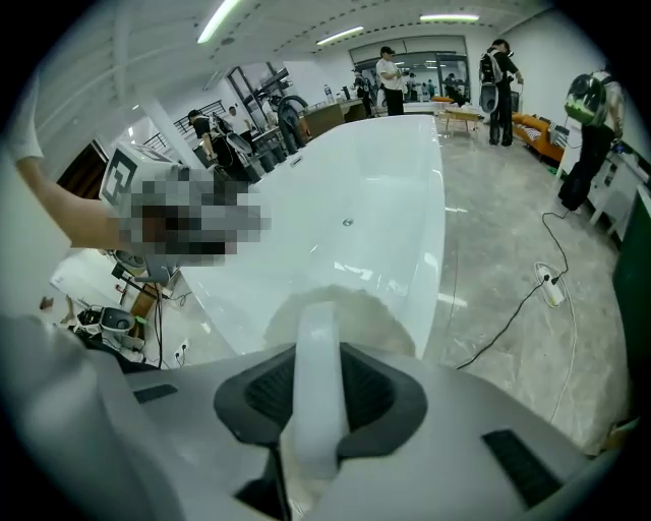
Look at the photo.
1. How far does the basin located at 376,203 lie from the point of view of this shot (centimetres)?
Somewhere near 93.0 cm.
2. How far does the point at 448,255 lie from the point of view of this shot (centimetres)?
Somewhere near 72.6 cm.
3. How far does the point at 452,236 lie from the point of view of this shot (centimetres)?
Somewhere near 77.6 cm.
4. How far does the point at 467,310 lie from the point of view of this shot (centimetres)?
Somewhere near 55.2 cm.
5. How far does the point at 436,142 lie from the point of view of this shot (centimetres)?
Somewhere near 32.9 cm.
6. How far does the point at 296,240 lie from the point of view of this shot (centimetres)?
Somewhere near 85.4 cm.
